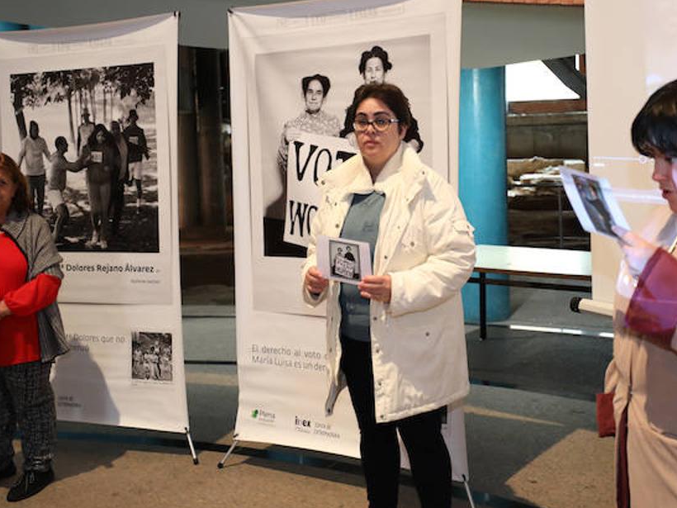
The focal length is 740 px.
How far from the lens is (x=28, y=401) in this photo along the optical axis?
3.48 metres

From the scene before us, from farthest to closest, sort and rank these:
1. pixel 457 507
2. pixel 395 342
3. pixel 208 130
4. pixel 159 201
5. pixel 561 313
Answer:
pixel 208 130, pixel 561 313, pixel 159 201, pixel 457 507, pixel 395 342

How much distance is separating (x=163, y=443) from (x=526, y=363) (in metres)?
2.66

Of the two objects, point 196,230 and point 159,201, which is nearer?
point 159,201

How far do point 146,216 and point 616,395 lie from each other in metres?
2.75

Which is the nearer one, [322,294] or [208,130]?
[322,294]

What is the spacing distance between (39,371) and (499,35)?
331cm

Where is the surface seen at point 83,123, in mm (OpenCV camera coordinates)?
(-1262, -656, 3825)

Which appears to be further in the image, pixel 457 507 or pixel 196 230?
pixel 196 230

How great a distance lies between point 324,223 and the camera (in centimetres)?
258

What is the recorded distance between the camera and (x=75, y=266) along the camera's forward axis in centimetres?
392

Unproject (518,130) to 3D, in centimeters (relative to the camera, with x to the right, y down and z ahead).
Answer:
(245, -168, 985)

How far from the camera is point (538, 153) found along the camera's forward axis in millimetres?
9706

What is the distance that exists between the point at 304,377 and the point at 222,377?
6.32ft

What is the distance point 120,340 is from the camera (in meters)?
3.87

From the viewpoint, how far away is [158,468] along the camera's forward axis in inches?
145

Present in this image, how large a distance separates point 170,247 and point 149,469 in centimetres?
105

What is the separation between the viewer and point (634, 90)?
99.2 inches

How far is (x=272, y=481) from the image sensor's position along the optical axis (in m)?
3.47

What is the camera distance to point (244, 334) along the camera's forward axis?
3.60 m

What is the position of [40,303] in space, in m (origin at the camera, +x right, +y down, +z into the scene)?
(-1.25, 0.20, 3.31)

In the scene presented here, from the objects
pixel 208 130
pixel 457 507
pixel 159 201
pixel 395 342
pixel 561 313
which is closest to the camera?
pixel 395 342

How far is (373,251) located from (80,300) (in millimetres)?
2062
